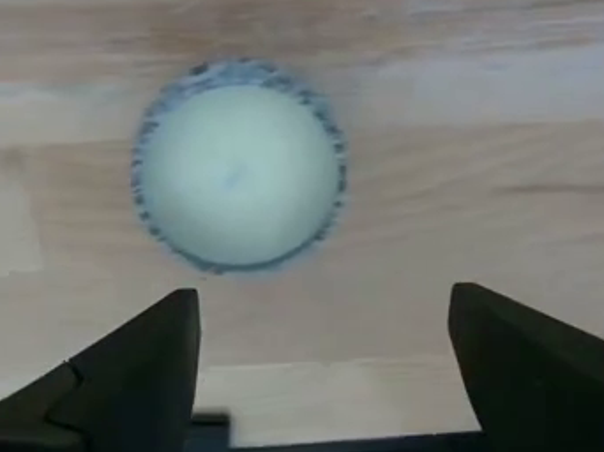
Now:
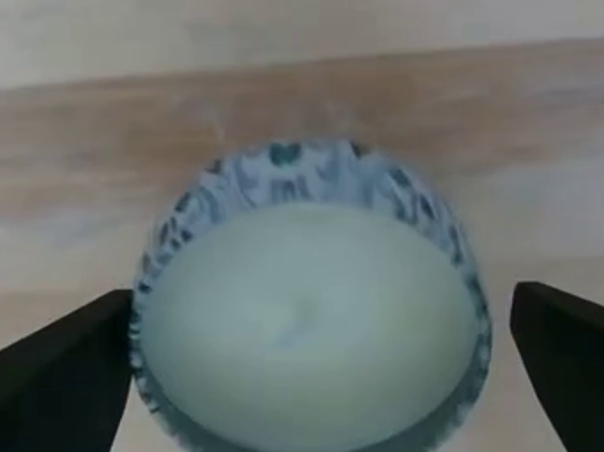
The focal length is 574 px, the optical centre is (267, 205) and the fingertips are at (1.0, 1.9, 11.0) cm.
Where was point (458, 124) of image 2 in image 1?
[364, 32]
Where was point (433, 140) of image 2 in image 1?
[348, 42]
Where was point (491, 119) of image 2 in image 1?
[385, 29]
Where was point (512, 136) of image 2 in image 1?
[397, 41]
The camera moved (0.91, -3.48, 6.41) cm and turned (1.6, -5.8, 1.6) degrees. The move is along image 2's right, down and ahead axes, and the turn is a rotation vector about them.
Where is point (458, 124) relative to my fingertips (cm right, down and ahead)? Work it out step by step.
Same point in image 1: (364, 32)
Lens distortion: small
Corrected for the turn = (364, 32) rotated by (-1.6, 5.8, -1.6) degrees = (419, 42)
Parallax in y = 42 − 124 = -82 px
Pixels from centre = 42 − 205 = -163 px
Depth = (focal length × move down − pixels from centre × move ahead) / parallax = (574 × (-3.48) − (-163) × 6.41) / (-82) = (-1997.52 − (-1044.83)) / (-82) = -952.69 / (-82) = 11.6 cm
Right of the camera = (x − centre x) × depth / focal length = (458 − 267) × 11.6 / 574 = 3.9 cm
Down from the camera = (y − centre y) × depth / focal length = (124 − 205) × 11.6 / 574 = -1.6 cm
Offset = (right, down, depth) − fingertips = (3.9, -1.6, 11.6) − (1.0, 1.9, 11.0) = (2.9, -3.5, 0.6) cm
Between the fingers? no
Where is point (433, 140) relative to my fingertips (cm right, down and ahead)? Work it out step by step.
Same point in image 1: (348, 42)
Lens distortion: small
Corrected for the turn = (348, 42) rotated by (-1.6, 5.8, -1.6) degrees = (403, 53)
Parallax in y = 53 − 140 = -87 px
Pixels from centre = 53 − 205 = -152 px
Depth = (focal length × move down − pixels from centre × move ahead) / parallax = (574 × (-3.48) − (-152) × 6.41) / (-87) = (-1997.52 − (-974.32)) / (-87) = -1023.2 / (-87) = 11.8 cm
Right of the camera = (x − centre x) × depth / focal length = (433 − 267) × 11.8 / 574 = 3.4 cm
Down from the camera = (y − centre y) × depth / focal length = (140 − 205) × 11.8 / 574 = -1.3 cm
Offset = (right, down, depth) − fingertips = (3.4, -1.3, 11.8) − (1.0, 1.9, 11.0) = (2.4, -3.2, 0.8) cm
Between the fingers? no
